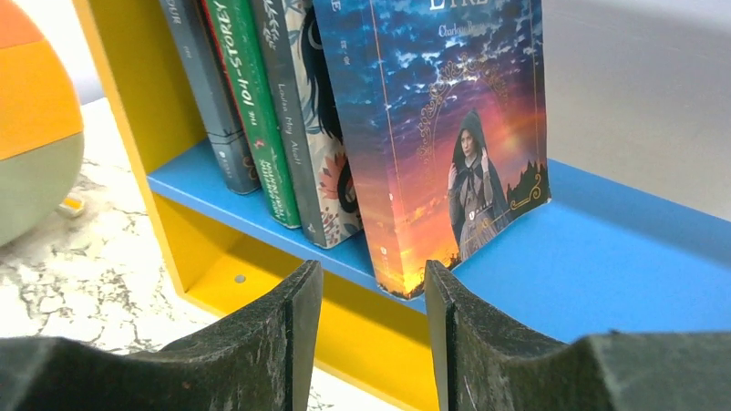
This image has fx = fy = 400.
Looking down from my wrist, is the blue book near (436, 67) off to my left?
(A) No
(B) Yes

A

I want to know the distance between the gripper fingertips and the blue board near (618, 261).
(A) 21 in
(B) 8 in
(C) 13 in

B

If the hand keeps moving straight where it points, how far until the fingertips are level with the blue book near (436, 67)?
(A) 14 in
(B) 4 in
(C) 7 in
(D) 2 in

B

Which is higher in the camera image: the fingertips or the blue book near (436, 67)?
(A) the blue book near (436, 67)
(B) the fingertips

A

